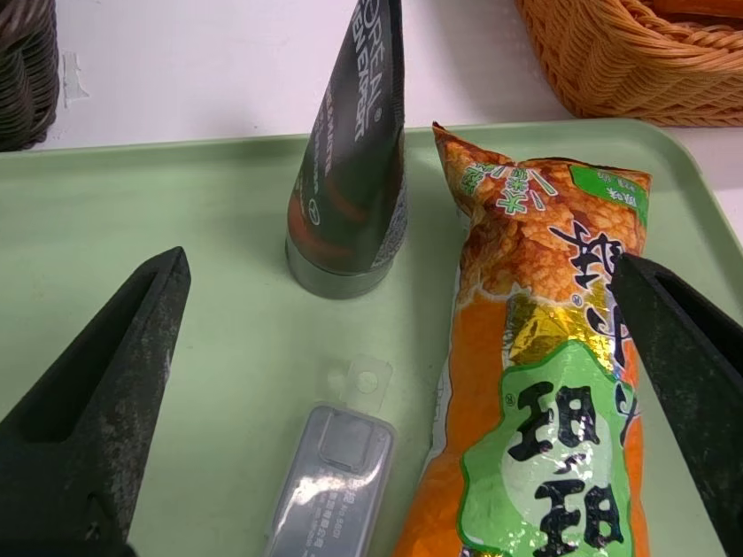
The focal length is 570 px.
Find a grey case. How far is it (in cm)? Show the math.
Pixel: (329, 503)
Endpoints: (281, 492), (376, 519)
Size in pixels = √((376 - 281)² + (519 - 492)²) = 99 px
Physical size ≈ 3.4 cm
Distance = focal length × physical size / size in pixels = 570 × 3.4 / 99 = 19.6 cm
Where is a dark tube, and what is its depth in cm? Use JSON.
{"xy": [352, 140], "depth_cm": 15.6}
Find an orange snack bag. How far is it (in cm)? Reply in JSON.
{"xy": [541, 387], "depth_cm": 17.9}
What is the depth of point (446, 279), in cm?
26.1
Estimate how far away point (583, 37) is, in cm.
27.6
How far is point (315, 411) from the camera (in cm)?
21.2
